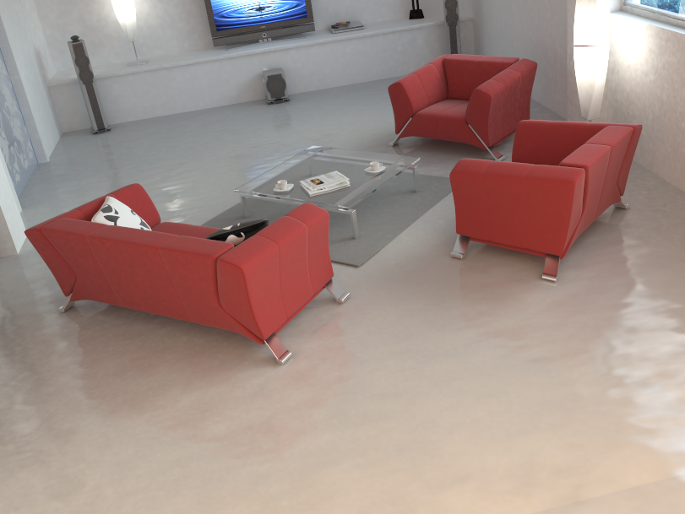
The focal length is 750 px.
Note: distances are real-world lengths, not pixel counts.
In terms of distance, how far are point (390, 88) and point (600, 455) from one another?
464 cm

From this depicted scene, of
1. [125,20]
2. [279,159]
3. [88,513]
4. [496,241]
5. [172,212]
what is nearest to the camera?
[88,513]

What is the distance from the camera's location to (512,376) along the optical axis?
4.03 meters

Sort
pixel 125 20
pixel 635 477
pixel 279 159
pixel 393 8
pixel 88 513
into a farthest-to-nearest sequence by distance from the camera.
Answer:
1. pixel 393 8
2. pixel 125 20
3. pixel 279 159
4. pixel 88 513
5. pixel 635 477

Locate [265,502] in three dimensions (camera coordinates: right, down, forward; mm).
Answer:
(-351, 1126, 3478)

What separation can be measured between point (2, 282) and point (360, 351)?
3.15 metres

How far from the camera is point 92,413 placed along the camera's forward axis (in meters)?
4.27

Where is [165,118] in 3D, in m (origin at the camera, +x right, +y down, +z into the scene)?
(-2.25, -1.77, 9.61)

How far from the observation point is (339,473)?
3.58 metres

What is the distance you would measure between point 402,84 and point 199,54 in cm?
368

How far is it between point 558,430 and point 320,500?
1191 mm

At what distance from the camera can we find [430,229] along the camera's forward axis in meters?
5.76

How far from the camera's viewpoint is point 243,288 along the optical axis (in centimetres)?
417

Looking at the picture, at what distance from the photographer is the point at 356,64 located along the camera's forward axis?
32.5 ft

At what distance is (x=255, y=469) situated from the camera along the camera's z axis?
3.68 meters

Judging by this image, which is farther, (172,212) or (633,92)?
(172,212)

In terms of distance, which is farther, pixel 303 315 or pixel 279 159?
pixel 279 159

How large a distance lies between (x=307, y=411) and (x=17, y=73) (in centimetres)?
596

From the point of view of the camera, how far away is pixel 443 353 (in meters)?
4.31

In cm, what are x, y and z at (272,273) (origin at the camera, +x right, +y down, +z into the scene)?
(-40, 10, 436)

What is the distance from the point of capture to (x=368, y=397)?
405 cm

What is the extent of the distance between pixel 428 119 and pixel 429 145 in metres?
0.43

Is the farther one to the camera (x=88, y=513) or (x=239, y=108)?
(x=239, y=108)
